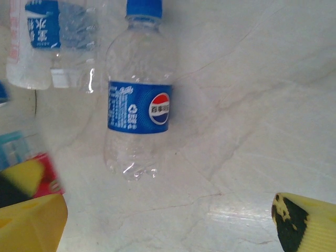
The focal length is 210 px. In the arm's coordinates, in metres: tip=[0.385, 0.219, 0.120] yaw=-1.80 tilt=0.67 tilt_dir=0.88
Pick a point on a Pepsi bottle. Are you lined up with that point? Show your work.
Pepsi bottle: at (139, 105)
Spot straight below the gripper: (238, 149)
Gap right in the picture ~ -0.064 m
Gap up in the picture ~ 0.038 m
Picture right, in the arm's axes = (cos(yaw), sin(yaw)) = (cos(-1.80), sin(-1.80)) = (-0.227, -0.974)
Picture up, in the arm's axes = (-sin(yaw), cos(yaw)) = (0.974, -0.227)
Move = gap right * picture right + gap up * picture up = -0.064 * (-0.227, -0.974) + 0.038 * (0.974, -0.227) = (0.052, 0.054) m
Goal = tip + move = (0.385, 0.219) + (0.052, 0.054) = (0.437, 0.273) m
Distance to move = sqrt(0.052**2 + 0.054**2) = 0.075 m
Lined up (within 0.02 m)? 0.075 >= 0.02, so no
